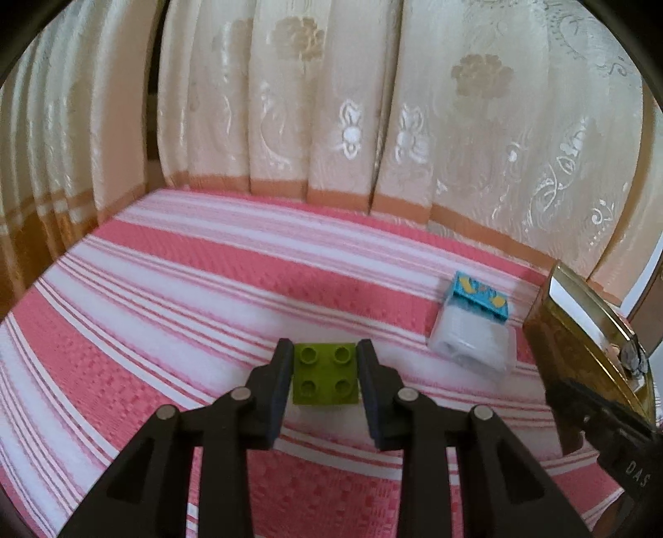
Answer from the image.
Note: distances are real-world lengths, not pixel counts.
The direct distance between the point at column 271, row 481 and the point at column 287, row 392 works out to 63mm.
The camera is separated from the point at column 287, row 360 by 104mm.
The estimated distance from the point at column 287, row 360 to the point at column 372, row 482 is 89mm.
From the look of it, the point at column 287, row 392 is 96mm from the camera.
